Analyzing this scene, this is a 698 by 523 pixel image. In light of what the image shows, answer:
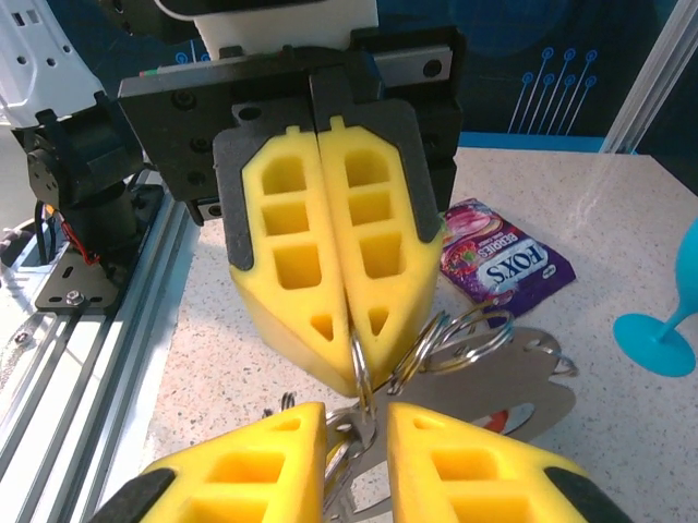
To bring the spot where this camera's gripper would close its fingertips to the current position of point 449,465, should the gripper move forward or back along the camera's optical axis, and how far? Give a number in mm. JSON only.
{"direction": "back", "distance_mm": 21}

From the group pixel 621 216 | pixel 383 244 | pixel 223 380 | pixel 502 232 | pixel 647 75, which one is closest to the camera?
pixel 383 244

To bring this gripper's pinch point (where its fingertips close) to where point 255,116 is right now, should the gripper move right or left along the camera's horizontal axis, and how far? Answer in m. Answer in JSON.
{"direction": "left", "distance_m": 0.028}

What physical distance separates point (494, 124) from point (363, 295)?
0.74m

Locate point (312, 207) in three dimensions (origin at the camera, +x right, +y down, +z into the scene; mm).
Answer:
(-9, -14, 103)

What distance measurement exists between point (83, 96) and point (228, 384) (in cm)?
25.9

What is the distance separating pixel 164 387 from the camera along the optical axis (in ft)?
1.12

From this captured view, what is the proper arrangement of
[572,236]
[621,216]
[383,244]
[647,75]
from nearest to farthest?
[383,244], [572,236], [621,216], [647,75]

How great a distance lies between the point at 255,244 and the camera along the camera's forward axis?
3.92 inches

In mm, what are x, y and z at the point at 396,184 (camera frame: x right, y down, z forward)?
(11, -20, 105)

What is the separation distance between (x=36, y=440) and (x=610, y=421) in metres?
0.44

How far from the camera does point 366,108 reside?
11.1 cm

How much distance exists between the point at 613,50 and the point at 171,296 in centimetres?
74.2

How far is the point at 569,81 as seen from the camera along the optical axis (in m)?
0.70

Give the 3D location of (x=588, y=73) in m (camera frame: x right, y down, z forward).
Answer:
(0.389, -0.315, 0.692)

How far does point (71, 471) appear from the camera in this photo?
0.29 metres

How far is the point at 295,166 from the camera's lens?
109 millimetres

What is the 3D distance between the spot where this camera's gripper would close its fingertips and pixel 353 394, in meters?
0.006

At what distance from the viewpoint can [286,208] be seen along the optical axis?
0.340 feet

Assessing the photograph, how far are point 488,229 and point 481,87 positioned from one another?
0.34m

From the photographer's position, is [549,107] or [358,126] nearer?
[358,126]

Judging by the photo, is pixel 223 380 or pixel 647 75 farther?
pixel 647 75

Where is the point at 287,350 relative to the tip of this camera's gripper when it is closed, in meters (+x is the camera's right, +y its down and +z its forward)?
(-0.017, -0.014, 0.009)

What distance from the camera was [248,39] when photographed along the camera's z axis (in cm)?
12.7

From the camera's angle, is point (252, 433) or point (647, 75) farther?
point (647, 75)

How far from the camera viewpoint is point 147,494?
58 mm

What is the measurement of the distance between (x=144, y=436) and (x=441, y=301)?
0.941 feet
